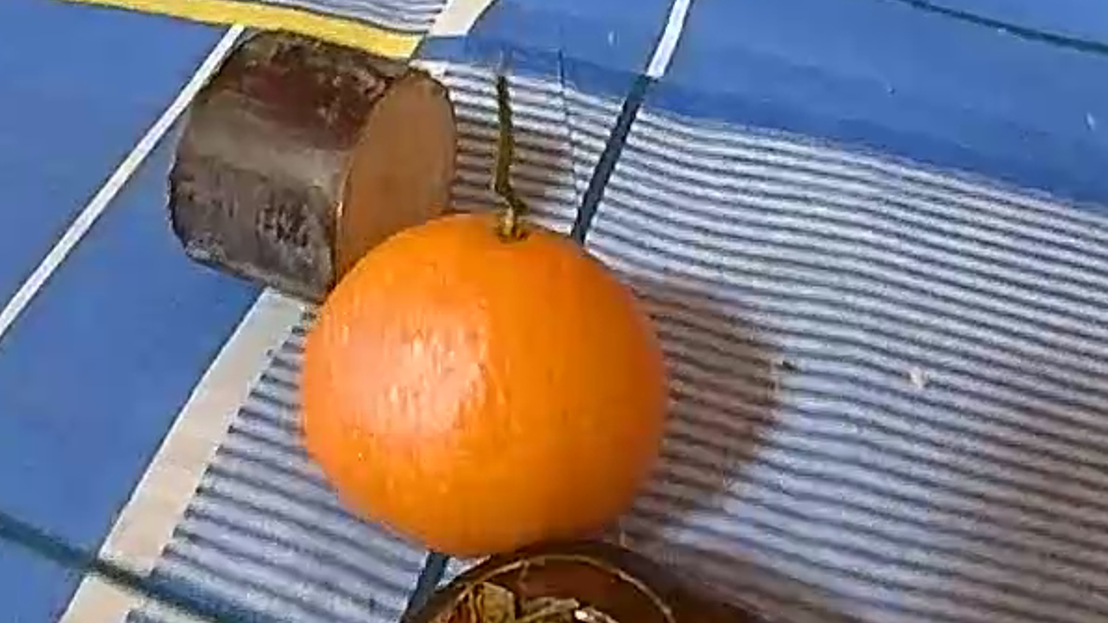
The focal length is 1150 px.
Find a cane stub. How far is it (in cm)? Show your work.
Pixel: (307, 162)
Edge pixels: (276, 289), (350, 45)
Size in pixels = sqrt((350 - 276)^2 + (289 - 45)^2) = 255 px
Real size ≈ 3.3 cm
Depth = focal length * real size / size in pixels = 1150 * 3.3 / 255 = 14.9 cm
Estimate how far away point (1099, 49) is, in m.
0.20
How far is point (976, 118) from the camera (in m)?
0.19
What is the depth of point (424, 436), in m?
0.11
